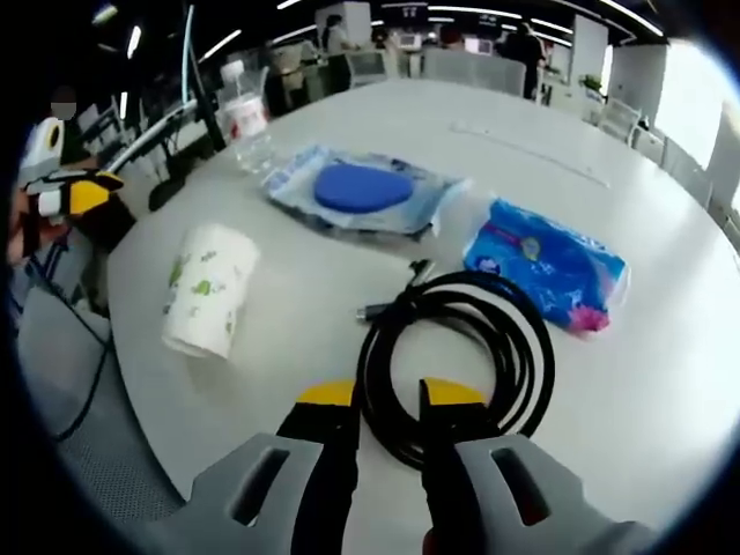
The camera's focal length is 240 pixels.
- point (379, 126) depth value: 15 in
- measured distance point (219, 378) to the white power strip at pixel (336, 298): no white power strip visible
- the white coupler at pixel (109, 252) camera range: not found
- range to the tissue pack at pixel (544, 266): 6 in
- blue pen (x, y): can't see any blue pen
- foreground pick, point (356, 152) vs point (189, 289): point (189, 289)
